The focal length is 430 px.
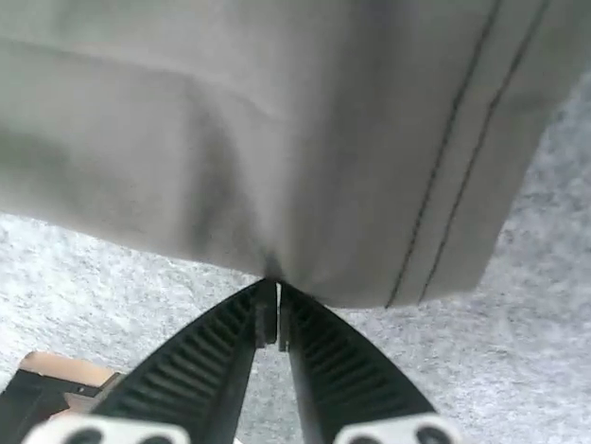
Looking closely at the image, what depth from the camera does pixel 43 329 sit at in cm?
21.0

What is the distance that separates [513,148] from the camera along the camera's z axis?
4.24 inches

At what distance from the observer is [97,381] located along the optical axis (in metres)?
0.26

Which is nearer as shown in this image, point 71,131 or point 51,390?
point 71,131

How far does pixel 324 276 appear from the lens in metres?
0.14

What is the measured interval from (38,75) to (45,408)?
0.780 ft

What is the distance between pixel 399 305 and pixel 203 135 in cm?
8.7

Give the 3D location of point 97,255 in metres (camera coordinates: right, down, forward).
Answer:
(-0.075, 0.013, 0.164)

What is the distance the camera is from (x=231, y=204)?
0.433ft

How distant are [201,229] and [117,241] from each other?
33 millimetres

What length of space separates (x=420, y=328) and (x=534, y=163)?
0.08m

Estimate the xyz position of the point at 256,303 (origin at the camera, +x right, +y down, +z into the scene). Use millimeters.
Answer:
(-11, 23, 119)

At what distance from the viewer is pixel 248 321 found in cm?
11.3

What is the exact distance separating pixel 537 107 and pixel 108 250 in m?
0.15

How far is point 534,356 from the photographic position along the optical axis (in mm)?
159

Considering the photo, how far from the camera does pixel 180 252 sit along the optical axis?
0.474 ft

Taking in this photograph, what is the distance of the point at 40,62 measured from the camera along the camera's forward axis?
0.12 m

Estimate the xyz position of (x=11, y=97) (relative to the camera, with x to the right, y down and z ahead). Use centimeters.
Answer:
(-8.1, -3.6, 12.4)

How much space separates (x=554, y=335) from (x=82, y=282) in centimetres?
18.2

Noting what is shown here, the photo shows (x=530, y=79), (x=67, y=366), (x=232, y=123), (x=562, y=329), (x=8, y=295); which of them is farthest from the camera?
(x=67, y=366)

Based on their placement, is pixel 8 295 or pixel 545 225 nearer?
pixel 545 225

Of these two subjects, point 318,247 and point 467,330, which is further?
point 467,330

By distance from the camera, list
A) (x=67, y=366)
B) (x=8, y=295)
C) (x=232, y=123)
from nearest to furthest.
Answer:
(x=232, y=123)
(x=8, y=295)
(x=67, y=366)
